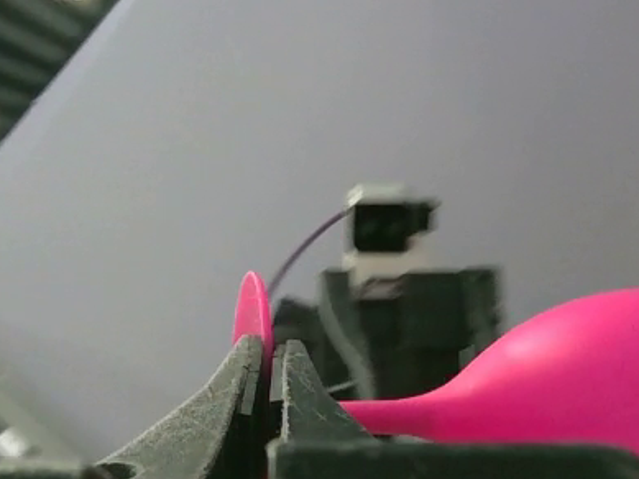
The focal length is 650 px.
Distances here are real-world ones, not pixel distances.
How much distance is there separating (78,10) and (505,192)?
112.85 inches

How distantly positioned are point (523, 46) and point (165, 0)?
431 millimetres

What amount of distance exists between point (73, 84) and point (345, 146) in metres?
0.36

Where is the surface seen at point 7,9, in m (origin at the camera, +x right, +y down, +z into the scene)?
(-1.298, -0.958, 2.668)

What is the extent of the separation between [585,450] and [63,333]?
2.992 feet

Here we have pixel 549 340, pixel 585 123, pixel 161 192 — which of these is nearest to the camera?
pixel 549 340

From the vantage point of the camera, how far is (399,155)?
789 millimetres

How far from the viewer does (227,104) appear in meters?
0.80

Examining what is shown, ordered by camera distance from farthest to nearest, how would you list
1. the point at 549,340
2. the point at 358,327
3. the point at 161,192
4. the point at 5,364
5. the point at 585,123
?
1. the point at 5,364
2. the point at 161,192
3. the point at 585,123
4. the point at 358,327
5. the point at 549,340

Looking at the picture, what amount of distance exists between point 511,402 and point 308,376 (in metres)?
0.08

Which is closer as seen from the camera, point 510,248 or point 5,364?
point 510,248

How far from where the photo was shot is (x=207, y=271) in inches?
32.70

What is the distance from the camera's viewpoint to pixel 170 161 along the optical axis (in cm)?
81.8

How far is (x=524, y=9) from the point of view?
0.75 m

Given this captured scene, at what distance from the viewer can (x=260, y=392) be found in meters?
0.10

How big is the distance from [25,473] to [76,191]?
86.3cm

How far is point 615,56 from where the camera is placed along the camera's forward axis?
0.75 metres

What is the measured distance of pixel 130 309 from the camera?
0.85 m

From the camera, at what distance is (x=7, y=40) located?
2.80 metres

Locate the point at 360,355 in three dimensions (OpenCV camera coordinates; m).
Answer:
(0.023, 0.066, 0.364)

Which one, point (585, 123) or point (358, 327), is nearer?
point (358, 327)

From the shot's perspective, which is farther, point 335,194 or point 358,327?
point 335,194

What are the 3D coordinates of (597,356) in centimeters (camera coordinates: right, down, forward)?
(7.4, 3.1, 17.2)
